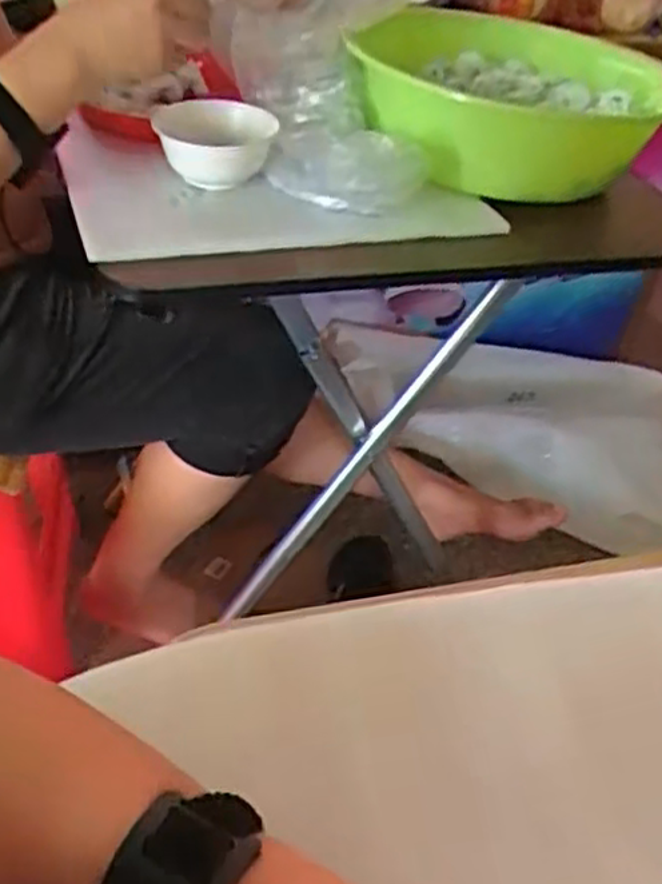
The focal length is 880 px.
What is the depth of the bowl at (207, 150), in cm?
83.6
